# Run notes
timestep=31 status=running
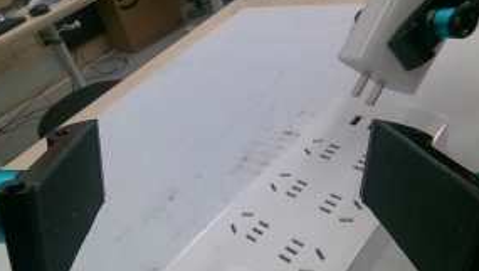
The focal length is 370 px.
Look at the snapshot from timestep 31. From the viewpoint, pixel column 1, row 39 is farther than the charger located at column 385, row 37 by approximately 96 cm.
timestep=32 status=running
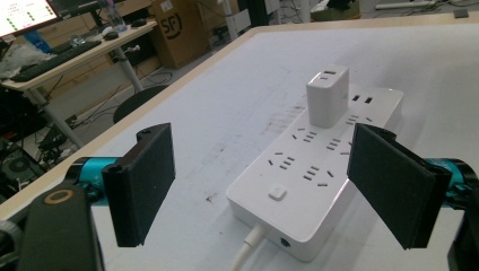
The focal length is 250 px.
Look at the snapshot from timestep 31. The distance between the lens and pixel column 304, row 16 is 57 cm.
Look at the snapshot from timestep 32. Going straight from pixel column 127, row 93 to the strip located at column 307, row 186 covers 251 cm.
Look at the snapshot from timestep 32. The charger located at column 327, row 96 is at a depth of 23 cm.
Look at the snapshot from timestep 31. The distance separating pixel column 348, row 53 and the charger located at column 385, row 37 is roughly 2 cm.
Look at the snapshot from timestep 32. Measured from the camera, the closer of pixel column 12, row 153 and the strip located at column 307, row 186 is the strip located at column 307, row 186.
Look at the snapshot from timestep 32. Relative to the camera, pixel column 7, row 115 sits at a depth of 200 cm.
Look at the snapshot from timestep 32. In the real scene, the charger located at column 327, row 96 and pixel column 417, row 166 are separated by 18 cm, point to point.
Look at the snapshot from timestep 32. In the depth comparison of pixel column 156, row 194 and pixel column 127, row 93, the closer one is pixel column 156, row 194.
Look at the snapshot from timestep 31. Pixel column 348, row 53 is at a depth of 21 cm.
